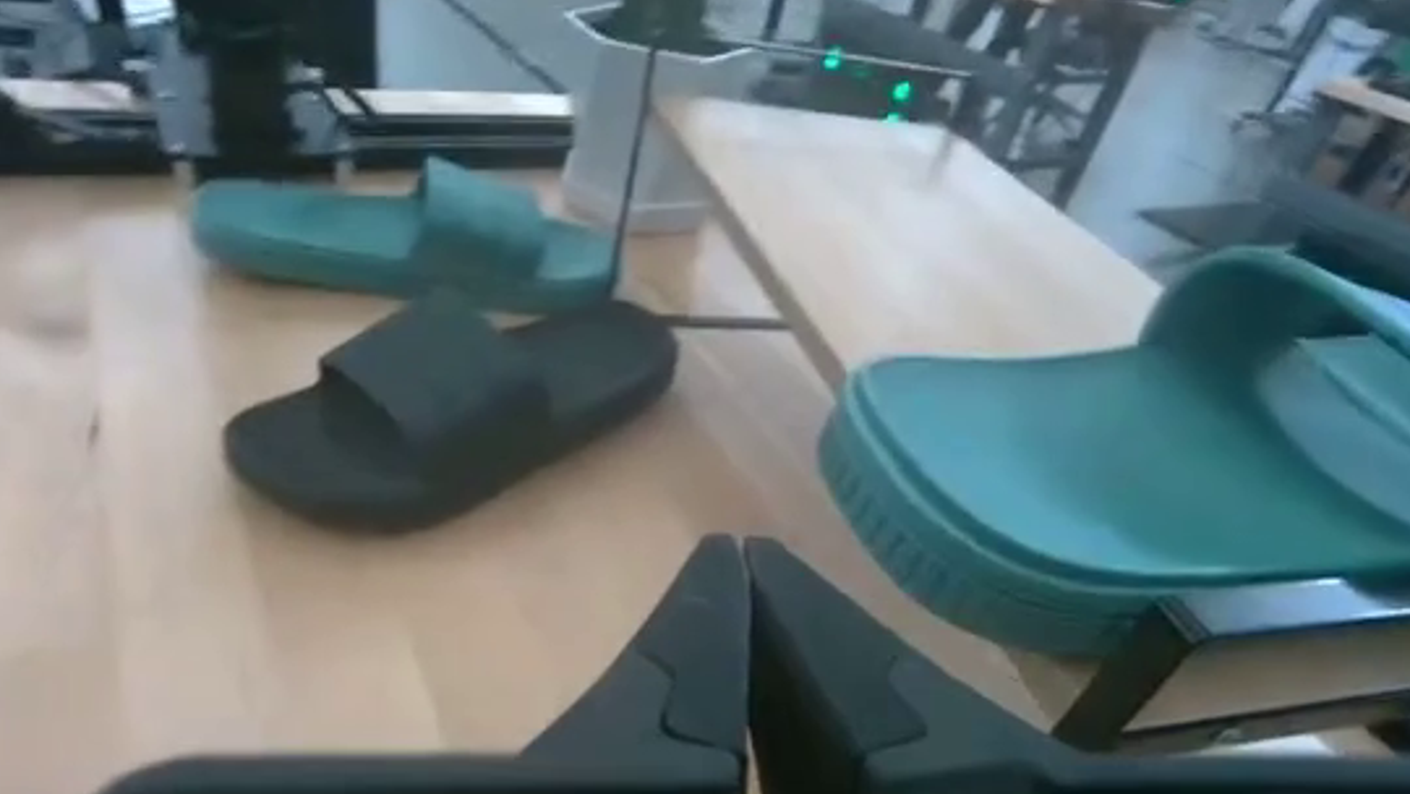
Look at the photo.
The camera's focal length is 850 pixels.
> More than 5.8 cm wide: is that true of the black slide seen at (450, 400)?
yes
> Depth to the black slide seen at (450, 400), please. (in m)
0.375
